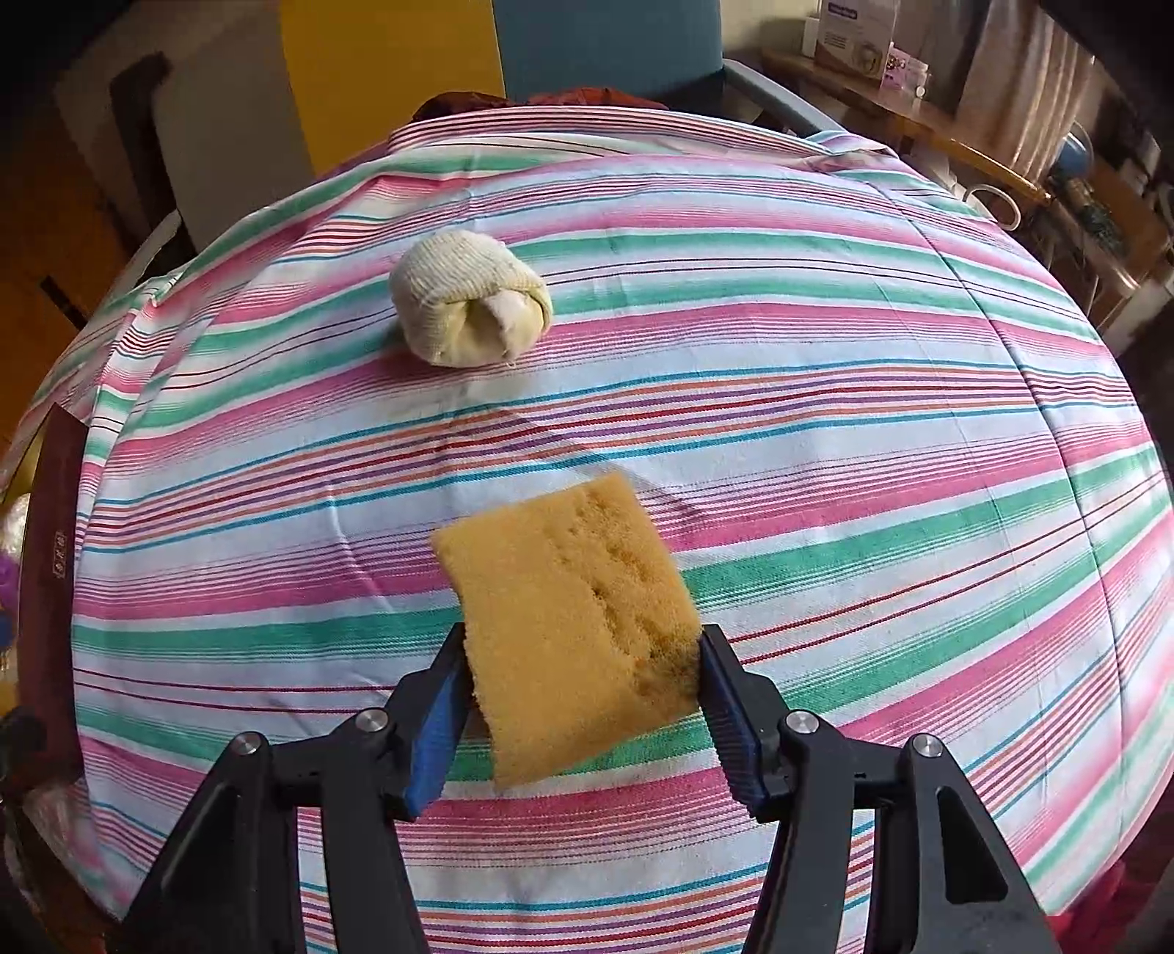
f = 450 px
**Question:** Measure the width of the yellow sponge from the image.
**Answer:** 56 millimetres

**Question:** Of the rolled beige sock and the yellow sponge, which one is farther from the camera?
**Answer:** the rolled beige sock

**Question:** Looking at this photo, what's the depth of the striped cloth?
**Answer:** 162 millimetres

